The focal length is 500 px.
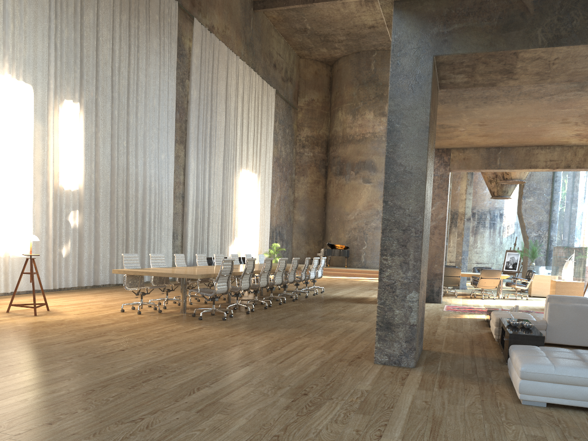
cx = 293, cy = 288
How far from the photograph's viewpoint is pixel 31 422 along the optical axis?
3.37m

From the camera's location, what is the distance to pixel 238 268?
1078cm

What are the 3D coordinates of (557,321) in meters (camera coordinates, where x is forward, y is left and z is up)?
(7.08, -3.69, -0.46)

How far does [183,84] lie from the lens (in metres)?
16.5

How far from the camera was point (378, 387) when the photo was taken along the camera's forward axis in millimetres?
4608

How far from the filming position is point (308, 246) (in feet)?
93.5

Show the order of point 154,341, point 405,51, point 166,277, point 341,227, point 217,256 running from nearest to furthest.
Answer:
1. point 405,51
2. point 154,341
3. point 166,277
4. point 217,256
5. point 341,227

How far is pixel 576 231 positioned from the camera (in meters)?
25.3

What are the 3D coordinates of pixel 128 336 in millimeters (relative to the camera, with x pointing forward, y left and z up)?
(6561, 2154, -625)

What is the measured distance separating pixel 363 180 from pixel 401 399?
23.4 metres

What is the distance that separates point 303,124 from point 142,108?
1481cm

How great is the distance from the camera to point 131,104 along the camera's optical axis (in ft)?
45.4

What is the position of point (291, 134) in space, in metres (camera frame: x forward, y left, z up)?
(26.91, 0.14, 8.25)

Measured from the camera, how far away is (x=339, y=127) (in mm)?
27274

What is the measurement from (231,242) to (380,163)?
409 inches

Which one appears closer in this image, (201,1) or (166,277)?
(166,277)

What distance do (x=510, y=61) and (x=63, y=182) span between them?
9894 millimetres

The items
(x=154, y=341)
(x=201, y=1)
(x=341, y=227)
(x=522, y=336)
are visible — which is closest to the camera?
(x=522, y=336)

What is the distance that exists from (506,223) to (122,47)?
19.2 meters

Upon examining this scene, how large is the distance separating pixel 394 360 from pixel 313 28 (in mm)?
22387

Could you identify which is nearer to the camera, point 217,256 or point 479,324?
point 479,324

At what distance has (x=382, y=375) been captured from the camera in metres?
5.04

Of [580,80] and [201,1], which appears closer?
[580,80]
